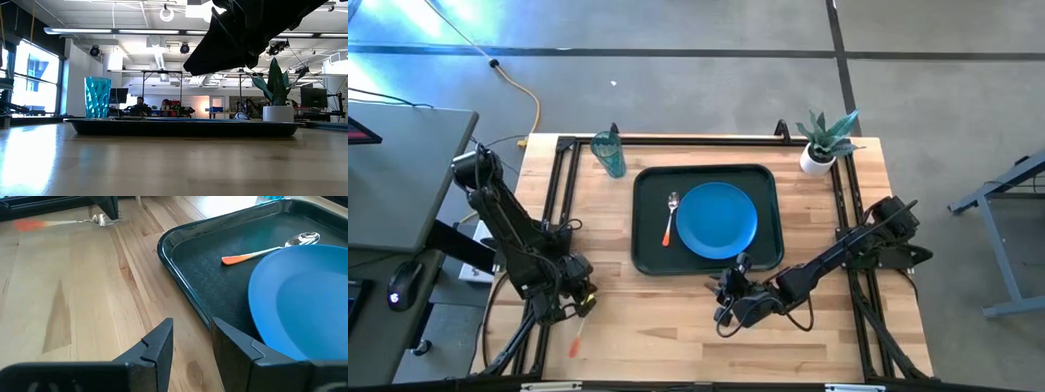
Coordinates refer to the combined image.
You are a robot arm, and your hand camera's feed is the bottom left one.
The gap from the gripper tips to the fork at (65, 222) is around 420 mm.
To line up with the tines at (100, 220), the gripper must shift left.
Judging by eye, the tines at (100, 220) are 390 mm from the camera.
